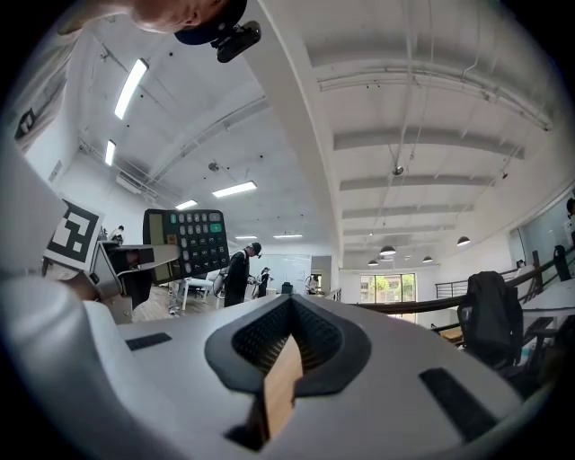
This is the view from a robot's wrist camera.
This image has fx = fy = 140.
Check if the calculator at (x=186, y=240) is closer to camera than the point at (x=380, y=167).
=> Yes
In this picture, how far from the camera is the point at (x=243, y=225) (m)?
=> 7.062m
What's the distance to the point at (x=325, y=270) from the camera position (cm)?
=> 602.3cm
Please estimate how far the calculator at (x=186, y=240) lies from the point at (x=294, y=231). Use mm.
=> 6548mm
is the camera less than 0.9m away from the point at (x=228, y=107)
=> No
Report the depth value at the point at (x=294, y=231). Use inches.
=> 265.0in
